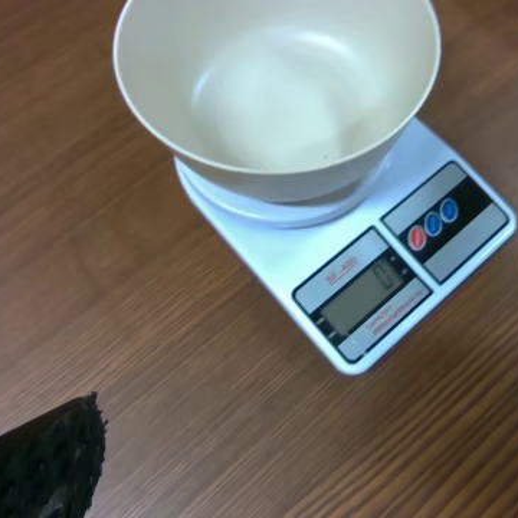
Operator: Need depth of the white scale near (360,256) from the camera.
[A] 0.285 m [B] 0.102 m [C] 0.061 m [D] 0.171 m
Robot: [A]
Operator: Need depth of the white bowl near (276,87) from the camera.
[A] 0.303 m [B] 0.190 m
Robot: [A]
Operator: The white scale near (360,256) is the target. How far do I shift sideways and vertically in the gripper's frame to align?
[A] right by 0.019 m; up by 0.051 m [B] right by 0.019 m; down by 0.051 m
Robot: [B]
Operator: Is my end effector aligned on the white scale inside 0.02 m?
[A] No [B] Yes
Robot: [A]
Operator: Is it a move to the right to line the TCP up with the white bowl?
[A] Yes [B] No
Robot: [B]
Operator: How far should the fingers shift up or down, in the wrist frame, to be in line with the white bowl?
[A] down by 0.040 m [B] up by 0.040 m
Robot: [B]
